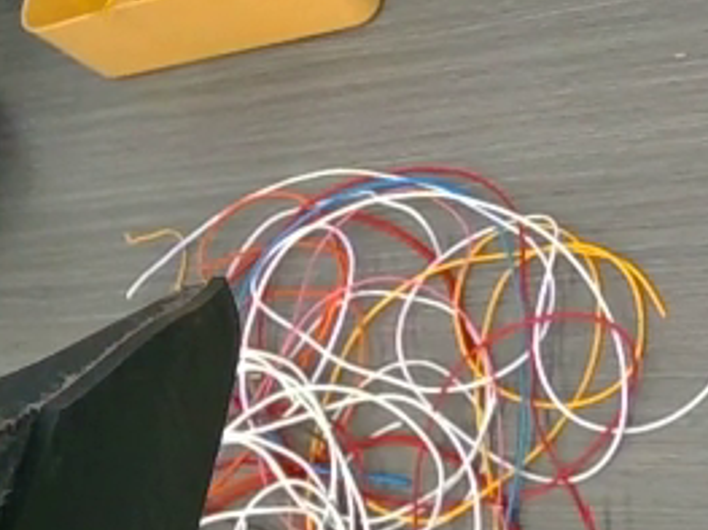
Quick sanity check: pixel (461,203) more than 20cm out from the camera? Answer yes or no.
yes

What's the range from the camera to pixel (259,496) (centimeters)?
44.9cm

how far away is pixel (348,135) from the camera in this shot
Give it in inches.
20.2in

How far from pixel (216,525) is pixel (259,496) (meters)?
0.038m

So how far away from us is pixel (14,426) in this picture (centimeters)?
9.9cm

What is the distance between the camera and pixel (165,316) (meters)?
0.133m

